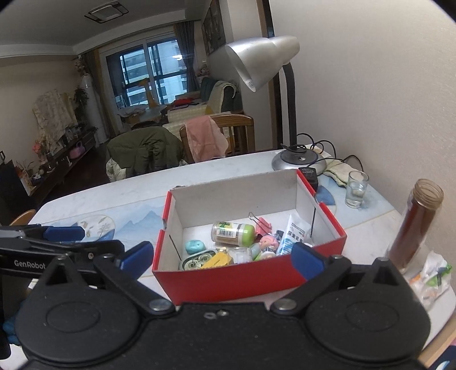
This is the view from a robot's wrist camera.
For the silver desk lamp and the green-capped bottle at (232, 233) to be equally far from the camera by moving only the silver desk lamp, should the silver desk lamp go away from the camera or toward the camera?
Answer:
Toward the camera.
If the right half of the photo were blacked out, could you still see the silver desk lamp?
Answer:
No.
Using the usual image convention with the origin at the top-left corner, which has a smaller row index: the green-capped bottle at (232, 233) or the silver desk lamp?
Answer:
The silver desk lamp.
Printing this photo line by line beginning at the top, would the silver desk lamp start printing earlier than the green-capped bottle at (232, 233)?
Answer:
Yes.
If someone wrongly assumed the green-capped bottle at (232, 233) and the silver desk lamp were equally far from the camera, would they overestimate or underestimate how big the silver desk lamp is compared with the green-capped bottle at (232, 233)?
Answer:
Underestimate.
